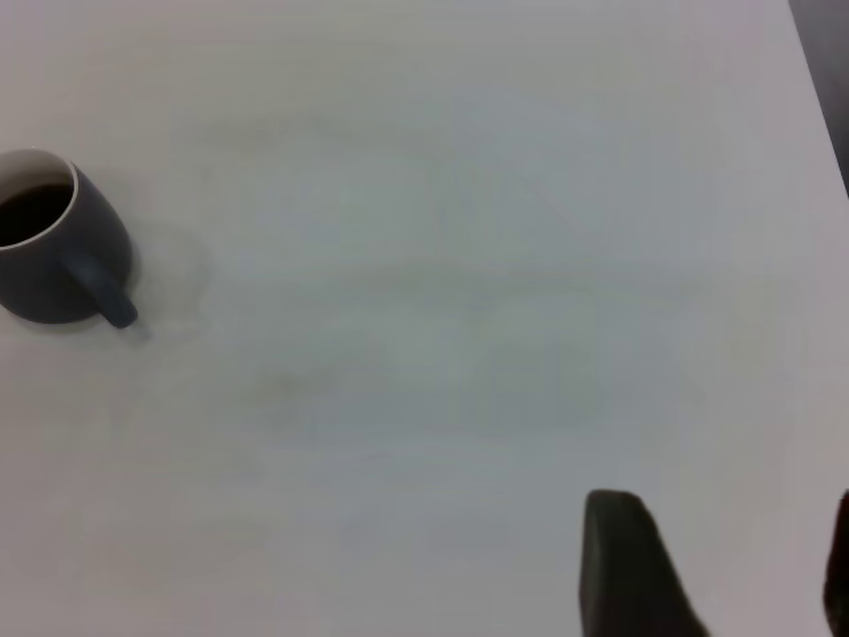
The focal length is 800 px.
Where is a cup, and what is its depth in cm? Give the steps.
Location: (52, 266)
Endpoints: (68, 162), (68, 323)
Apparent span = 323 - 162 = 161 px
Real span ~ 10.5 cm
Depth = focal length * real span / apparent span = 800 * 10.5 / 161 = 52.2 cm
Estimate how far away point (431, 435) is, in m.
0.499
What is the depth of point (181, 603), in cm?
45.3
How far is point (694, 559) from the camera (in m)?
0.462
